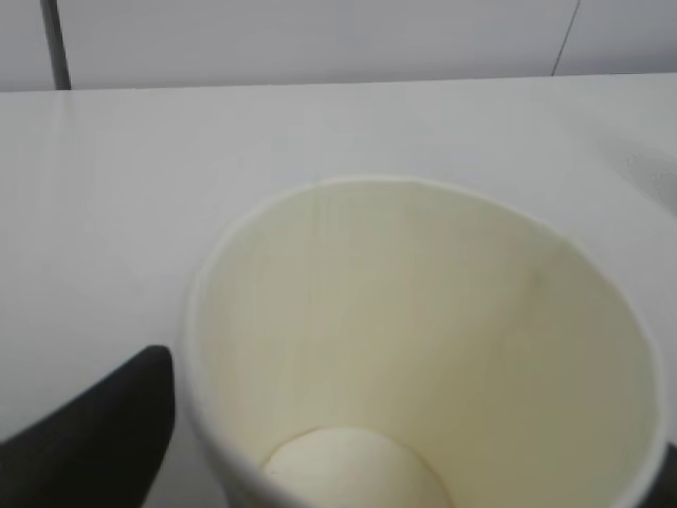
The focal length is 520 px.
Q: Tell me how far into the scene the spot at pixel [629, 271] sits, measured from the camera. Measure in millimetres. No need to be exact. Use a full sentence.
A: The distance from the camera to the spot at pixel [629, 271] is 232 mm.
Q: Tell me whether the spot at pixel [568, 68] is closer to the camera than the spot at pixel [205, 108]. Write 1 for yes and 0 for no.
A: 0
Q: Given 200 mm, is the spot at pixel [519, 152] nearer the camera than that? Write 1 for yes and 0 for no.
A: 0
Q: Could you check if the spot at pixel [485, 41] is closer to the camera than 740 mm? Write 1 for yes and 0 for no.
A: 1
